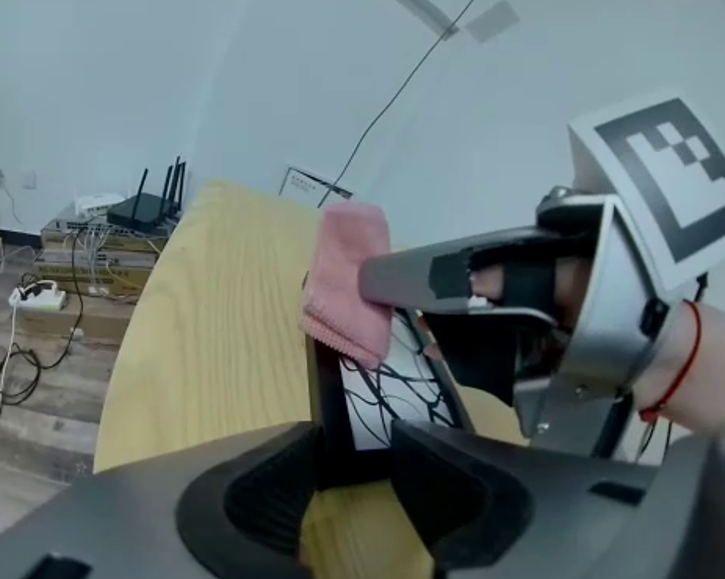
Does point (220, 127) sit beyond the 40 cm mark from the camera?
yes

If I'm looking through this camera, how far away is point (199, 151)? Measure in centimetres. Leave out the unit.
65.8

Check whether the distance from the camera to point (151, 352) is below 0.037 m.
no

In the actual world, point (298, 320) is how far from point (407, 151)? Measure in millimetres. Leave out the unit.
923

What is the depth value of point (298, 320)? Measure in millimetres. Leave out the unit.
163

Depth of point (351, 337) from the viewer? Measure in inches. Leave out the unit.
5.4

